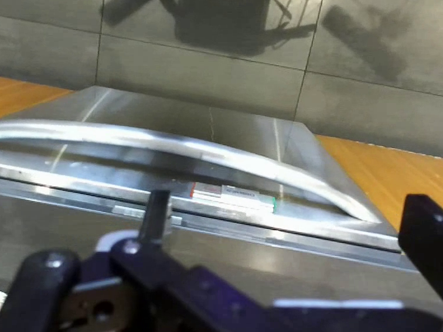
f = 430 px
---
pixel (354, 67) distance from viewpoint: 1.26 m
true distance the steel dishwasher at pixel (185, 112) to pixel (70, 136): 0.64 m
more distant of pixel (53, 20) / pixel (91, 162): pixel (53, 20)
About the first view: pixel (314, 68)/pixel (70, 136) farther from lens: pixel (314, 68)
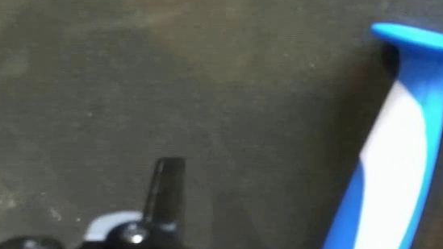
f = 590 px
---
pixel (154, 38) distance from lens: 0.18 m
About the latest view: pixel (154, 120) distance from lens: 0.19 m
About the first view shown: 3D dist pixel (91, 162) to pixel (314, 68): 0.89 m
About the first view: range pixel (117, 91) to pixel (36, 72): 0.27 m
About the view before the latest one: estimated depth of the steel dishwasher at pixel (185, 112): 1.15 m
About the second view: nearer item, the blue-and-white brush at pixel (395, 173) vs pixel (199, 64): the blue-and-white brush at pixel (395, 173)
